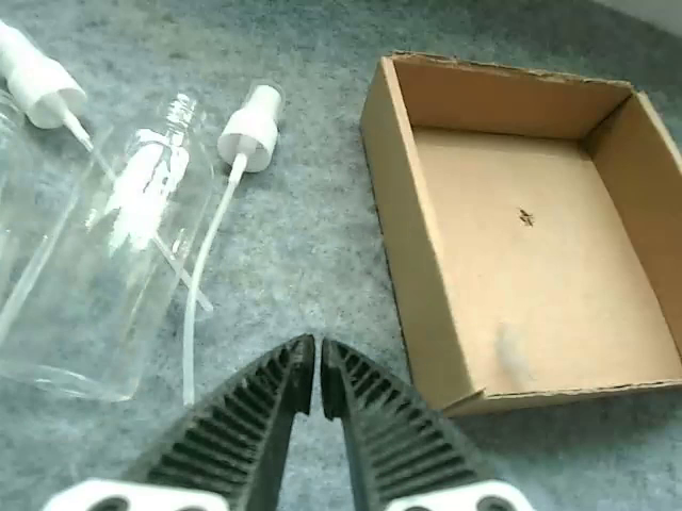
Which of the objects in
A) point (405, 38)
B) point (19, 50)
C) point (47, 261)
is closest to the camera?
point (47, 261)

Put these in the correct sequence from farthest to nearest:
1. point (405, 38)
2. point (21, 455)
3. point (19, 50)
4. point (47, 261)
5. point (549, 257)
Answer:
1. point (405, 38)
2. point (549, 257)
3. point (19, 50)
4. point (47, 261)
5. point (21, 455)

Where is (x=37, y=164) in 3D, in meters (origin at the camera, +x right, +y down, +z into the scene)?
(-0.123, -0.036, 0.188)

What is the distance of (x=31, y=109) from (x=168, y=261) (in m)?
0.077

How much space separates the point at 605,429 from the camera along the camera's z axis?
0.203 meters

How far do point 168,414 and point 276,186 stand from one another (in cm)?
10.4

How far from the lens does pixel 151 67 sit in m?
0.228

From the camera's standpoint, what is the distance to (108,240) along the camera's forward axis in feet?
0.593

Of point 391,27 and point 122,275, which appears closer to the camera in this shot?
point 122,275

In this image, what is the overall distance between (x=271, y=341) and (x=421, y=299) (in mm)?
58

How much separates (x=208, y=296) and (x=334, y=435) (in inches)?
2.72

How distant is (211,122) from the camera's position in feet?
0.728

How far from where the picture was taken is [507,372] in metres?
0.201

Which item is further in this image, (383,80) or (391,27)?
(391,27)

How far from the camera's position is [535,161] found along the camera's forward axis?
27.2cm

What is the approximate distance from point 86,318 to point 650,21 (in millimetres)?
473

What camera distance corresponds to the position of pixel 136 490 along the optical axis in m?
0.072

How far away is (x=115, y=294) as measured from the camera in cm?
17.2

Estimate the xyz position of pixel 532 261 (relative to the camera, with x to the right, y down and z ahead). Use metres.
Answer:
(0.087, 0.003, 0.235)

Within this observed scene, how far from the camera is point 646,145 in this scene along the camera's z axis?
0.255 meters

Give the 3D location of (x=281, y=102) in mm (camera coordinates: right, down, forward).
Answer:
(-33, -72, 225)

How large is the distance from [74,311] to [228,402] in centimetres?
9.7

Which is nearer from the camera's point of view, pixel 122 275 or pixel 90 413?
pixel 90 413
